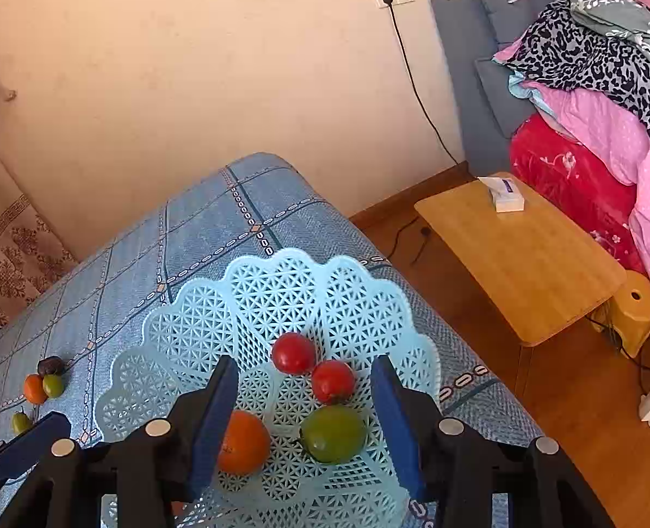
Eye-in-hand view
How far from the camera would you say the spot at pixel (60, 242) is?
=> approximately 96.9 cm
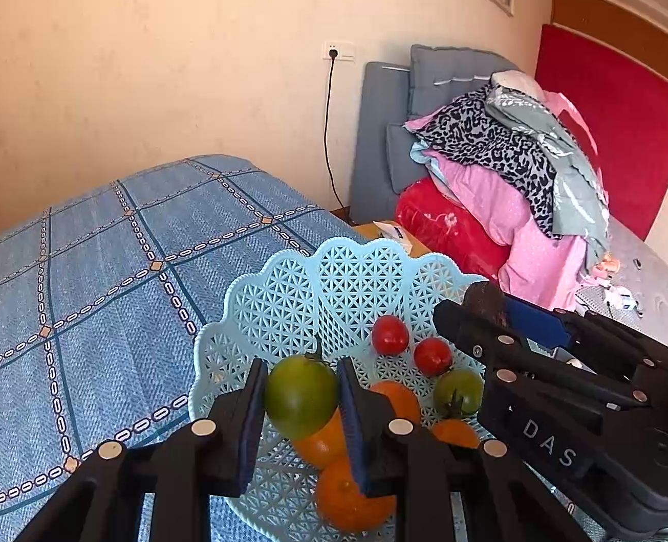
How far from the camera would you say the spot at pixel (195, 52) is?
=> approximately 79.6 cm
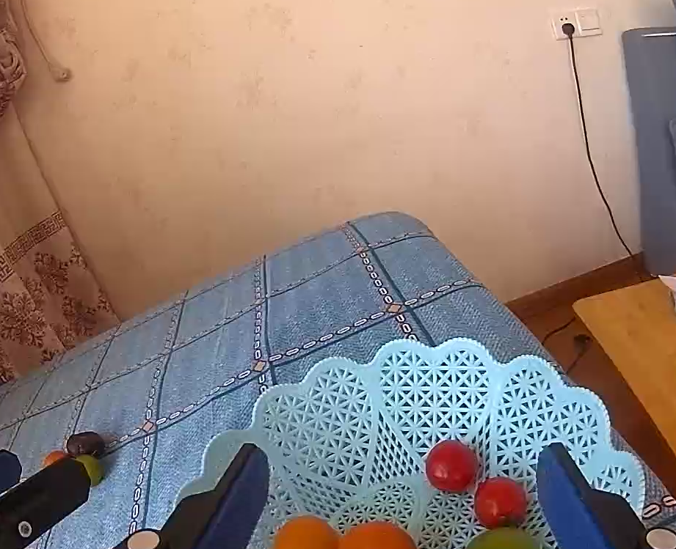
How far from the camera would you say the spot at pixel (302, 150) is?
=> approximately 116.5 cm
